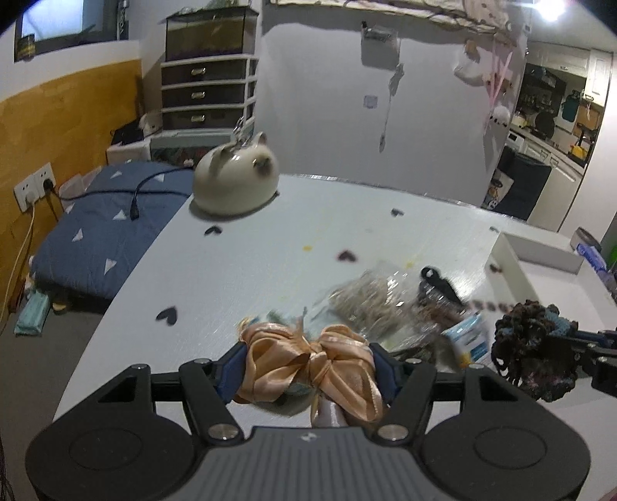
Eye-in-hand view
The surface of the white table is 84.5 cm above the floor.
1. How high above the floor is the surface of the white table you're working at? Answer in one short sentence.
The table's surface is 84.5 cm above the floor.
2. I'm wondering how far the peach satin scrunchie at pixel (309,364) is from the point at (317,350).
I get 0.8 cm.
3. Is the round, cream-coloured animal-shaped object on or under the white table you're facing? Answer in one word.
On
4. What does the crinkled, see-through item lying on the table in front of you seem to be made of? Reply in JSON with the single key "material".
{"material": "plastic"}
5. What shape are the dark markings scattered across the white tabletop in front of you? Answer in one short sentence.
The dark markings are shaped like hearts.
